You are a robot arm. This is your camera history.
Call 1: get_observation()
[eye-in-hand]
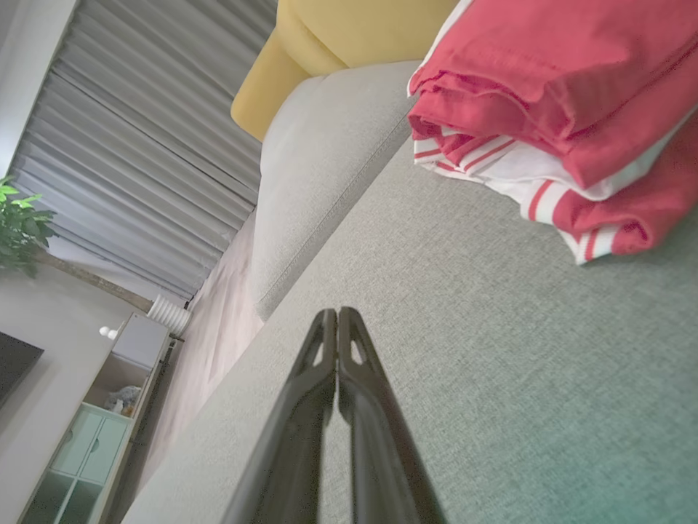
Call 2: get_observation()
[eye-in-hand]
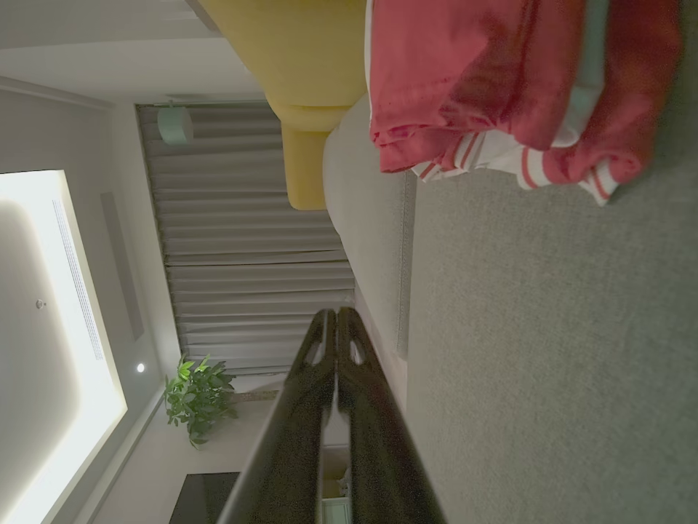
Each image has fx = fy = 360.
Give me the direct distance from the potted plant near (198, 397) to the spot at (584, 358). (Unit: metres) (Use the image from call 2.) I'd say 3.604 m.
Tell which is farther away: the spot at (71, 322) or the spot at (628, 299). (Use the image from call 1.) The spot at (71, 322), it's more distant.
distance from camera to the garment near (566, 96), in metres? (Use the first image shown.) Approximately 0.121 m.
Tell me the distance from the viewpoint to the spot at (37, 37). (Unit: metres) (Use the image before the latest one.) 2.773 m from the camera.
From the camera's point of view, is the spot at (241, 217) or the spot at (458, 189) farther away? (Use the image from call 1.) The spot at (241, 217) is the farther one.
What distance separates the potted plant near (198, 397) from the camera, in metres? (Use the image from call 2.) Depth: 3.190 m.
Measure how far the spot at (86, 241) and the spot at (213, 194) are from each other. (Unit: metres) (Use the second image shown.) I get 1.204 m.
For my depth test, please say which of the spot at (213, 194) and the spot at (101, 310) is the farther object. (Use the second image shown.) Farther: the spot at (213, 194)
